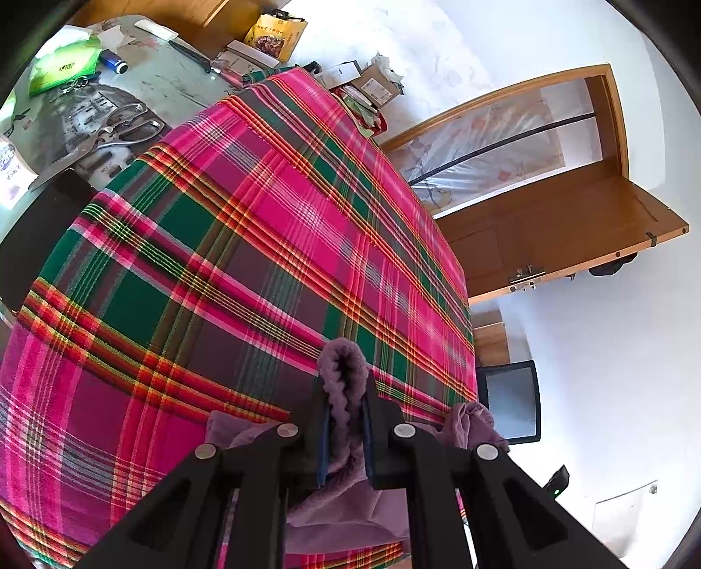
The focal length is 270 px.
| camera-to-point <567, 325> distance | 1119 mm. |
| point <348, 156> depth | 396 mm. |
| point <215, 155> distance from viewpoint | 195 mm. |
